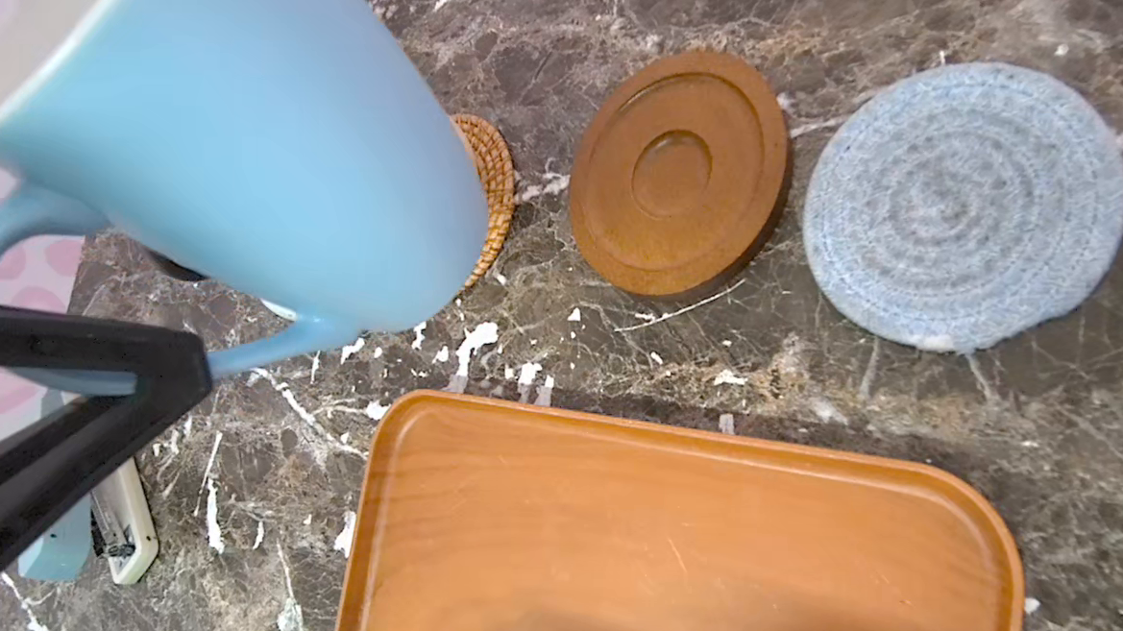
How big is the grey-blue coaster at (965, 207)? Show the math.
Real size ≈ 10.4 cm
Opposite edges: (909, 77), (1021, 332)
Size in the image = √((1021 - 909)² + (332 - 77)²) = 279 px
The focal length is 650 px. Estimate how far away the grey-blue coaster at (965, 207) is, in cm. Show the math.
Distance from the camera = focal length × real size / size in the image = 650 × 10.4 / 279 = 24.2 cm
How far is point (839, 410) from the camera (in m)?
0.257
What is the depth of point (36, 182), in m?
0.132
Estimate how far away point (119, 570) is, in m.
0.452
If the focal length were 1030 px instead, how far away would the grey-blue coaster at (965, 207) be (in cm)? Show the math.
Distance from the camera = focal length × real size / size in the image = 1030 × 10.4 / 279 = 38.4 cm
